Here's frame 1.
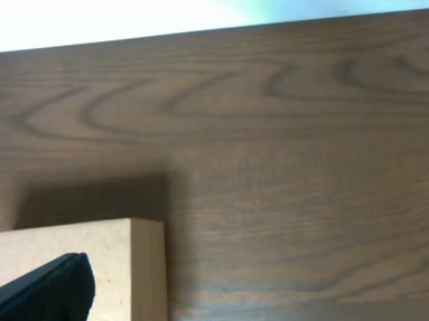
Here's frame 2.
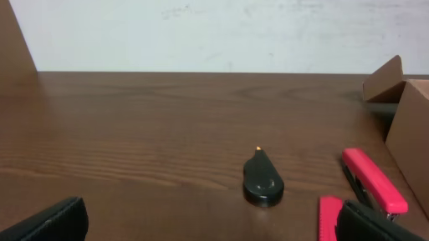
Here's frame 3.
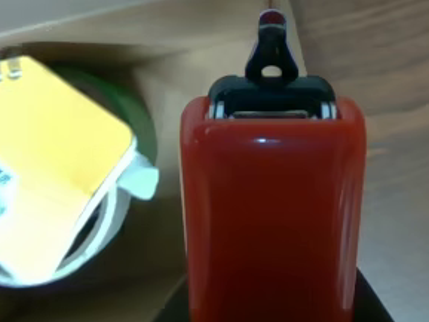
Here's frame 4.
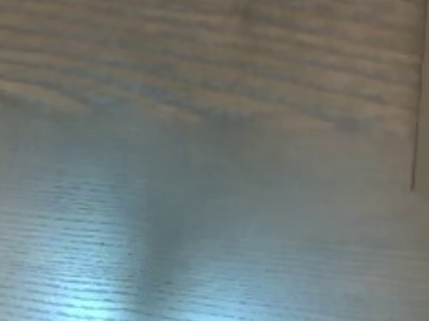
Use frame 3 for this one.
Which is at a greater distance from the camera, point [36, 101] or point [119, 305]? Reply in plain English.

Point [119, 305] is more distant.

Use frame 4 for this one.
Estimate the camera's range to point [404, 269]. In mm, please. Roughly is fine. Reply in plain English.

418 millimetres.

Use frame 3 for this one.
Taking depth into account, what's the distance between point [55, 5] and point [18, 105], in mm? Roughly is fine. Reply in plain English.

46 millimetres

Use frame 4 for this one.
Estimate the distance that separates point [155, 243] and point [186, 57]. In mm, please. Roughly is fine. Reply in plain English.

Around 125 millimetres, point to point.

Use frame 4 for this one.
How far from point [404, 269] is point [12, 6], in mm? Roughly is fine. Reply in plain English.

It comes to 312 millimetres.

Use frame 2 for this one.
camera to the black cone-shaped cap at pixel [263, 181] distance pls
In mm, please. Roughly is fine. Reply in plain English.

Around 313 millimetres.

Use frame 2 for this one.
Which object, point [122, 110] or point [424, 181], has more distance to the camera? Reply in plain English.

point [122, 110]

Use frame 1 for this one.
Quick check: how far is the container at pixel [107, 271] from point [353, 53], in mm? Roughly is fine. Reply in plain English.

I get 375 millimetres.

